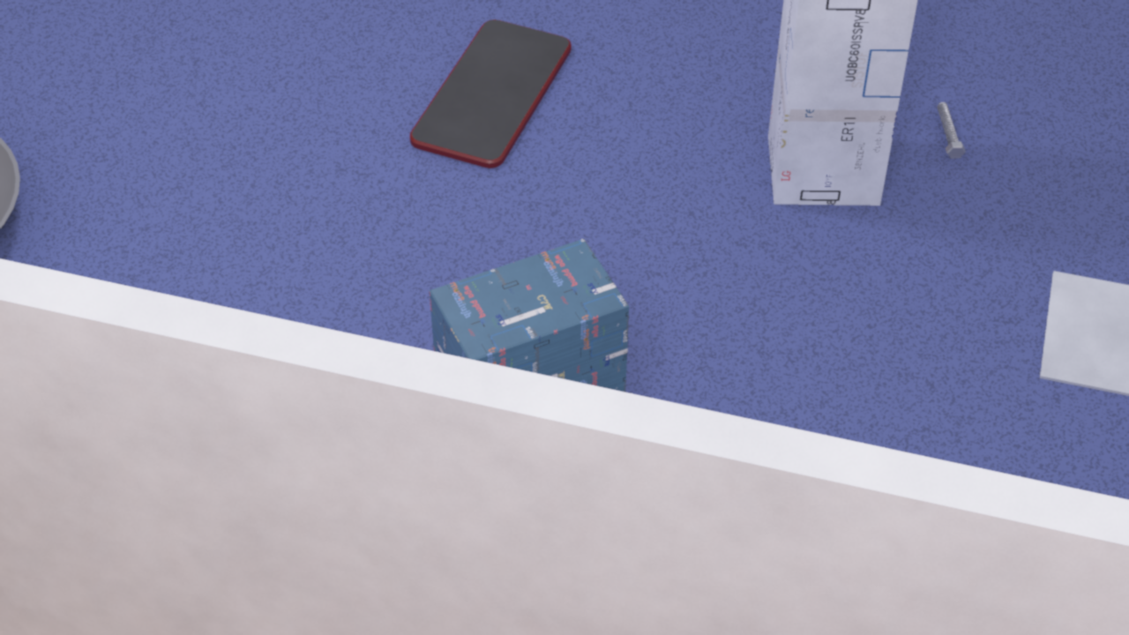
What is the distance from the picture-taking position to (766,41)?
57.08 inches

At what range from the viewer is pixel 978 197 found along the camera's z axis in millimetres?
1331

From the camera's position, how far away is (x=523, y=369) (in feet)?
3.392

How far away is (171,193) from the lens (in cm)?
133.3

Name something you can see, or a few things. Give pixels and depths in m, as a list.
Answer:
- bolt (950, 133): 1.363 m

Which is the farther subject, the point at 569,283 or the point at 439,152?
the point at 439,152

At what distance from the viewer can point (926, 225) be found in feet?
4.306

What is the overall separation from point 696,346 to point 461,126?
268mm

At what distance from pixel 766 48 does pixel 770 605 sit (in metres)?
0.794

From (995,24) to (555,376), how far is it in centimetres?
60.4

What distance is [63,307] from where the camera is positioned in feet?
2.337

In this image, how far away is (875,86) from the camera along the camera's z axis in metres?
1.242

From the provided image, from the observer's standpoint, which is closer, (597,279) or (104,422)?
(104,422)

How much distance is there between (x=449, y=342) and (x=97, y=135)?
46.5cm

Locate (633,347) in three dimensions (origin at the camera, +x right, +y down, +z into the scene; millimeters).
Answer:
(47, 21, 1234)

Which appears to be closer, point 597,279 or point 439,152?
point 597,279

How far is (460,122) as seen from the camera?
4.504 ft

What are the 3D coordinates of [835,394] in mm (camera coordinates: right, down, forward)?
(179, 51, 1207)
